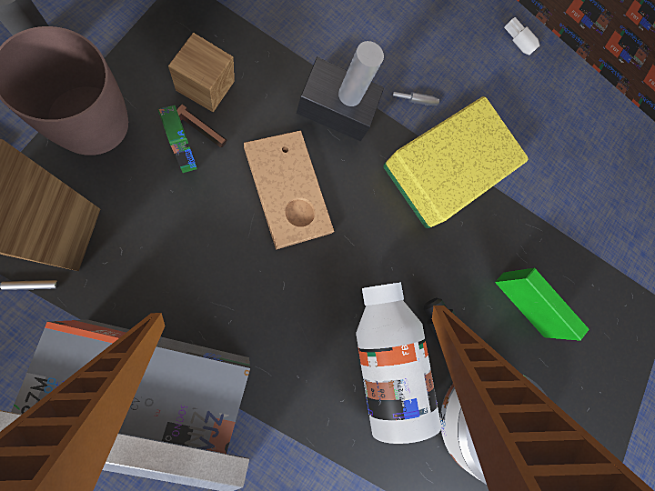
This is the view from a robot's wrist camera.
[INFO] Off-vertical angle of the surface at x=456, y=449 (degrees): 0
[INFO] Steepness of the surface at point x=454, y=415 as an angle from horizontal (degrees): 89
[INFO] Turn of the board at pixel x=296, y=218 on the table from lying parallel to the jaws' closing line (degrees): 73
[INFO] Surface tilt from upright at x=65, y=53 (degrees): 2
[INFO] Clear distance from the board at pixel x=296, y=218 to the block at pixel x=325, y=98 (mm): 17
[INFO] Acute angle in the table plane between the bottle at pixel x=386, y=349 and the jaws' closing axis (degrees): 82
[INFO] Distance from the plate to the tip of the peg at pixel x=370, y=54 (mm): 52
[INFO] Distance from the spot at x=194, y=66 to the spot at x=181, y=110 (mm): 36
